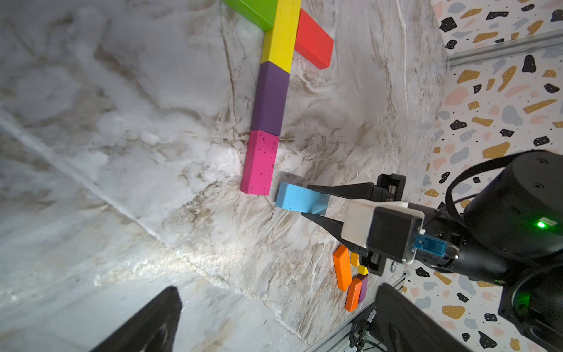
- Move the end effector until it points at the red block located at (313,42) — how far in each direction, sideways and vertical?
- right: 1.6 inches and up: 4.7 inches
- how far is the purple block located at (272,86) off the gripper centerline, left or right?
- left: 0.2 inches
- What lateral correction lines the TCP up with the pink block located at (262,142)?
- left: 0.6 inches
- Is the yellow block located at (278,47) at a distance of less than 10 inches from the tips of the gripper fingers? (yes/no)
- yes
